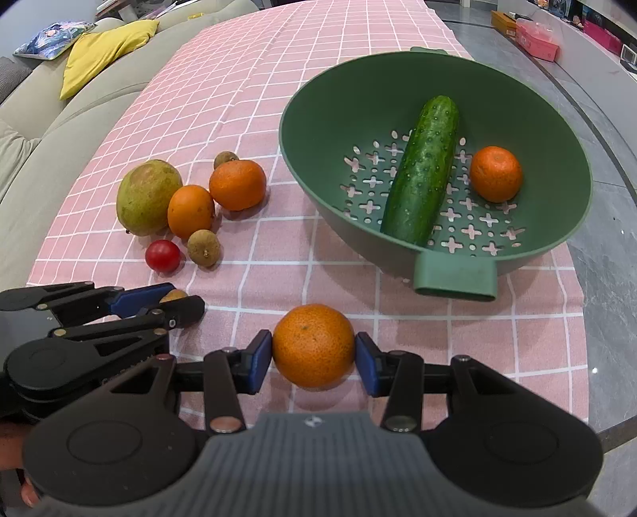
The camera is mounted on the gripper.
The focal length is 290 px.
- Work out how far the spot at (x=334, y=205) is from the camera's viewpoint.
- approx. 21.3 cm
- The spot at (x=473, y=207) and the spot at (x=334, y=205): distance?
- approx. 10.8 cm
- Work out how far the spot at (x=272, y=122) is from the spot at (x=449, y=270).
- approx. 27.2 cm
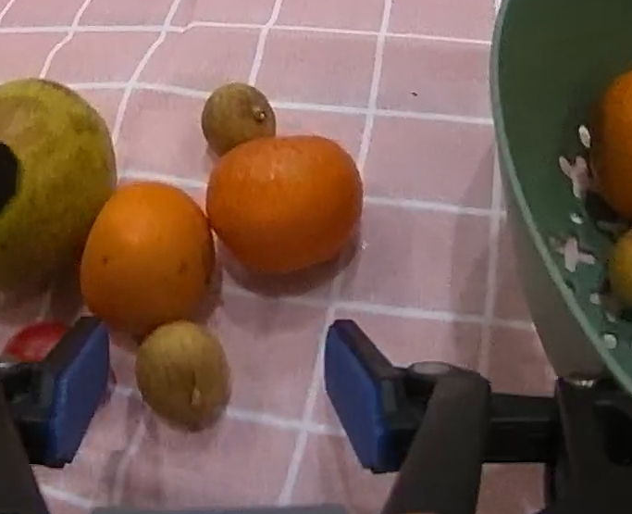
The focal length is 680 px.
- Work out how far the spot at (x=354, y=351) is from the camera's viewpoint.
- approx. 12.1 cm
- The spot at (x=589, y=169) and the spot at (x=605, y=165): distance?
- approx. 2.2 cm
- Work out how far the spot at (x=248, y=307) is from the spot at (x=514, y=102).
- approx. 10.1 cm
